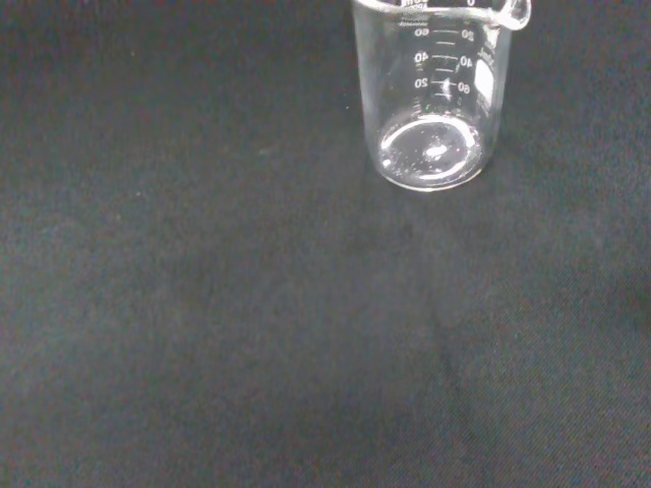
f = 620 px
Is the surface at (339, 256) out past 50cm from the camera?
no
Tell me the distance between the camera and the surface at (85, 147). Answer in centimetres. Leave out the unit.
27.9
Tell me the distance between the camera and the surface at (263, 89). Answer in centimetres. Leave out the unit.
29.0
camera to the surface at (615, 395) distance pls
Answer in centimetres. Leave out the unit.
18.5
